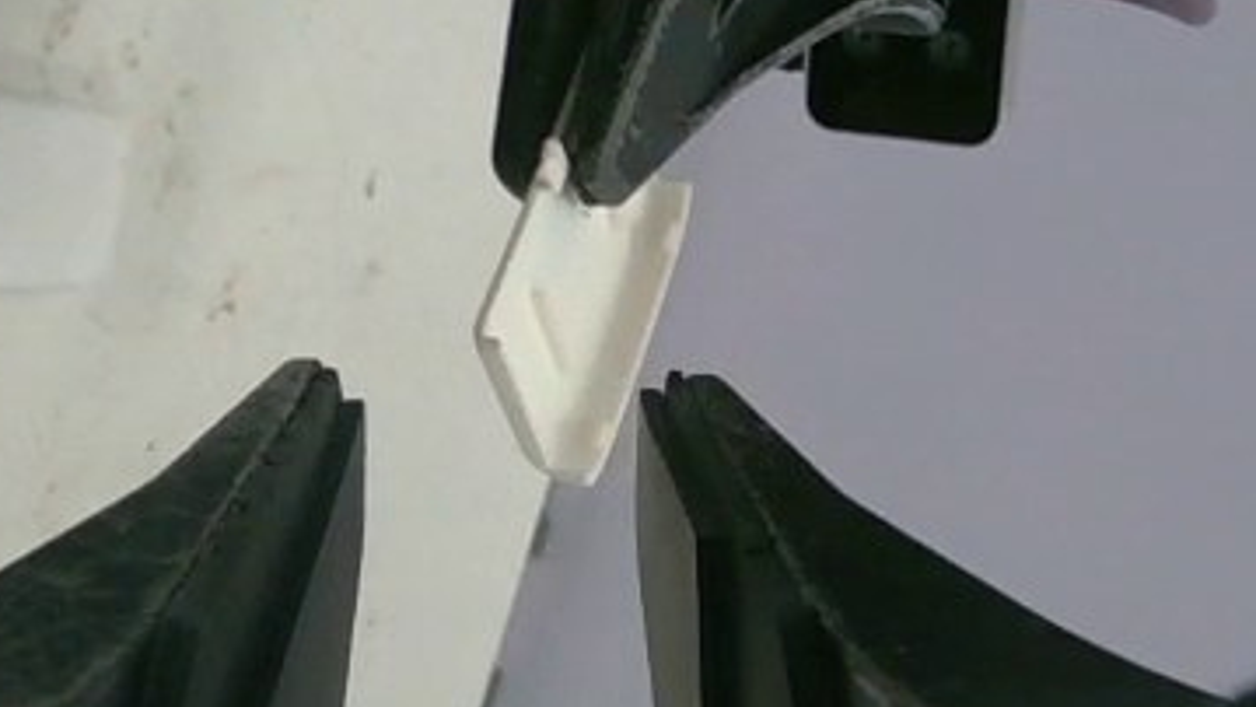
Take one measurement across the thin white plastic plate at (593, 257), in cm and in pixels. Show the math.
Physical size ≈ 3.3 cm
Opposite edges: (524, 453), (605, 210)
Apparent size = √((605 − 524)² + (453 − 210)²) = 256 px
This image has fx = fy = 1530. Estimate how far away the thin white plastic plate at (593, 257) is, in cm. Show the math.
Distance = focal length × physical size / apparent size = 1530 × 3.3 / 256 = 19.7 cm
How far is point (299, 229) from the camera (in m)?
0.569
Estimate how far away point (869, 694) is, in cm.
6.5
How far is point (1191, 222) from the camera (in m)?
0.806
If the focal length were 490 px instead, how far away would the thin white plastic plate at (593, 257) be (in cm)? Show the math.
Distance = focal length × physical size / apparent size = 490 × 3.3 / 256 = 6.3 cm
